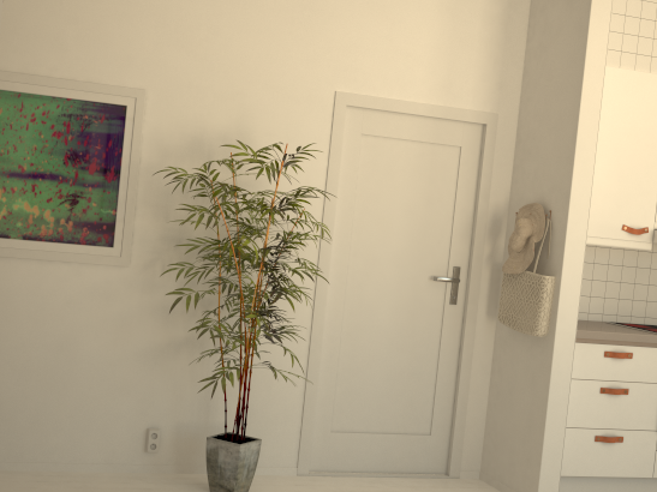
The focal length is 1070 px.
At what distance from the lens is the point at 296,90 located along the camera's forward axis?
5490 millimetres

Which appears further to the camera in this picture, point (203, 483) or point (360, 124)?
point (360, 124)

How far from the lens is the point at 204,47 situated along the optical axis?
5313mm

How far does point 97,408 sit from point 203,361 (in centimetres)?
57

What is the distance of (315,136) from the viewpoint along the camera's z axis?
5.54 m

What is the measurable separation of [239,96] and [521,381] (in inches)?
82.6

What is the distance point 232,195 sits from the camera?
515 cm

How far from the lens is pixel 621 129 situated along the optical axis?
576 centimetres

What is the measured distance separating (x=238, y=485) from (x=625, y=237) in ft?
8.12

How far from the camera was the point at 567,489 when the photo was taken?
5.60m

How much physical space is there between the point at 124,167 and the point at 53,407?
1225 millimetres

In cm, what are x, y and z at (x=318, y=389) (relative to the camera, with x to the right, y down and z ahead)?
(-5, 76, 567)

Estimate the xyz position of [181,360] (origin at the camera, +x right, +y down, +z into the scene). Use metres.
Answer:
(-0.74, 0.58, 5.38)

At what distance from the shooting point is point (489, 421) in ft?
19.5

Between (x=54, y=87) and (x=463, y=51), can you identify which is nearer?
(x=54, y=87)

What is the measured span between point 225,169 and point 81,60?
89 cm

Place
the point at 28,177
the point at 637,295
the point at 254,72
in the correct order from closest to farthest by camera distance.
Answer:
the point at 28,177, the point at 254,72, the point at 637,295

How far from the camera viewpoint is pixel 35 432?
516 cm

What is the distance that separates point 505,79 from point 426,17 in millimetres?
570

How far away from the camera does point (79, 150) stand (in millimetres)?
5129

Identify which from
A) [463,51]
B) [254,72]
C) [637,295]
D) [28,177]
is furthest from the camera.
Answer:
[637,295]

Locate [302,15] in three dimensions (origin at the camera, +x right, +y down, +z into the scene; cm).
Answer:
(-14, -119, 547)

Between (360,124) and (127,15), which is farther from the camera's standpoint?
(360,124)
